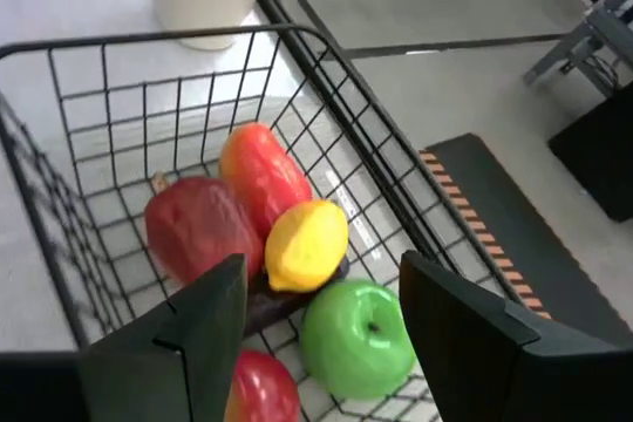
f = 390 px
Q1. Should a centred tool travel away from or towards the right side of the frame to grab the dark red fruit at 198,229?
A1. away from

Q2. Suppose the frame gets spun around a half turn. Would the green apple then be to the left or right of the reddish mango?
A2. left

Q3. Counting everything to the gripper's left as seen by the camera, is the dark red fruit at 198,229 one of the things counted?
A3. yes

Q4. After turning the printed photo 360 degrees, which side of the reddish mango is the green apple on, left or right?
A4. right

